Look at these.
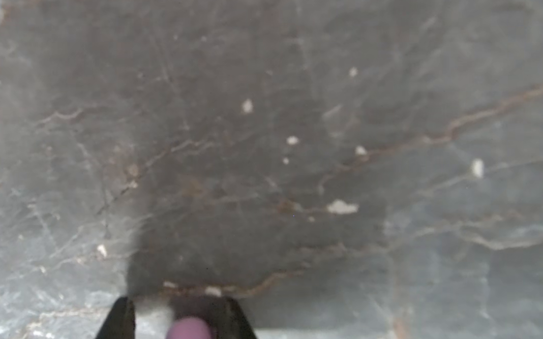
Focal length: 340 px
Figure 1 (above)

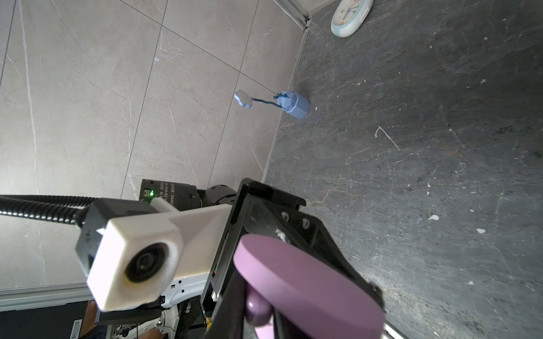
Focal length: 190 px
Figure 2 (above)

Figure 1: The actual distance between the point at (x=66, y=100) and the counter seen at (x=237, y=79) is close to 38 millimeters.
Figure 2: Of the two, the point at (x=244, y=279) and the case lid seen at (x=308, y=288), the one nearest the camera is the case lid seen at (x=308, y=288).
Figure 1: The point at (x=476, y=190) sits 87 millimeters from the camera.
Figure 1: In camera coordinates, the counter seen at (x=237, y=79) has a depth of 68 millimeters.
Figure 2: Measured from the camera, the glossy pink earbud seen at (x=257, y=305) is 70 millimeters away.
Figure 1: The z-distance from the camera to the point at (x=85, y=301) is 96 millimeters.
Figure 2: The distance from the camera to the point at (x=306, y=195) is 545 millimeters.
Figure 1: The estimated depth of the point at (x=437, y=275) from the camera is 99 millimeters.
